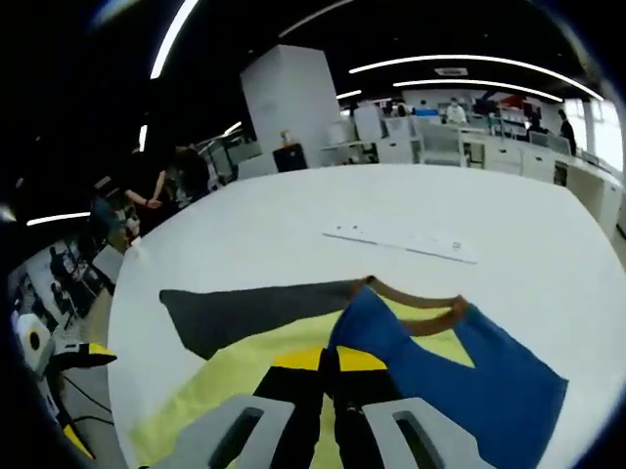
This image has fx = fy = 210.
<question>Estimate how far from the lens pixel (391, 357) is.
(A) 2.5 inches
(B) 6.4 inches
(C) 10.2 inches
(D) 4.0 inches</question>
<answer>(B)</answer>
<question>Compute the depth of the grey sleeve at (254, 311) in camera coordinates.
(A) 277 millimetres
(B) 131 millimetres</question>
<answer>(A)</answer>
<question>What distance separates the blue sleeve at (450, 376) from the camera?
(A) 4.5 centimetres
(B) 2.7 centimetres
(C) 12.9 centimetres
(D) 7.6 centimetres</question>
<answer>(C)</answer>
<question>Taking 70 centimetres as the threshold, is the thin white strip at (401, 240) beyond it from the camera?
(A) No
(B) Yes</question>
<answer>(A)</answer>
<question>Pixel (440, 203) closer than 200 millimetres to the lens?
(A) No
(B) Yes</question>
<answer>(A)</answer>
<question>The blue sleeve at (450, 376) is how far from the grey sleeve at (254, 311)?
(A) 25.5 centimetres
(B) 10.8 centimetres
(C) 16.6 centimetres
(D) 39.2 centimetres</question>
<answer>(A)</answer>
